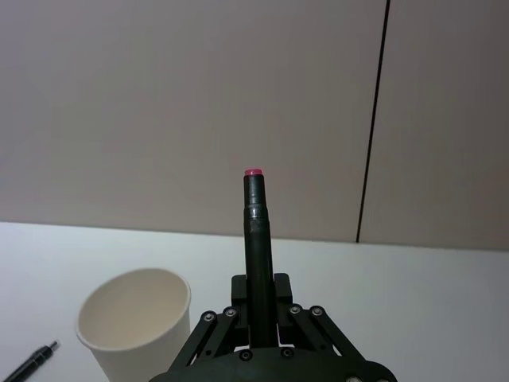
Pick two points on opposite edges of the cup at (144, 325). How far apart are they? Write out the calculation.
Physical span ≈ 8.7 cm
Opposite edges: (76, 325), (189, 325)
Span in the image = 189 - 76 = 113 px
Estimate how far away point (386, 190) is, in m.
0.451
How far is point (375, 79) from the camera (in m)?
0.385
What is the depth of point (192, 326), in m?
0.371
